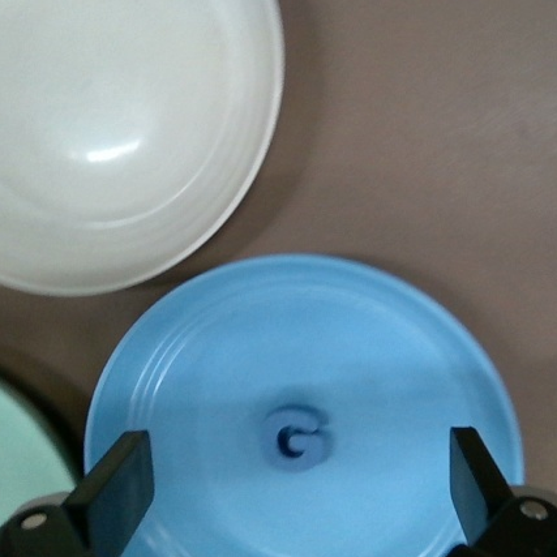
Operator: How far are the pincers' tips from the blue plate at column 299, row 386? Report lengths in meters. No need to be exact. Return JSON.
Robot: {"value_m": 0.07}
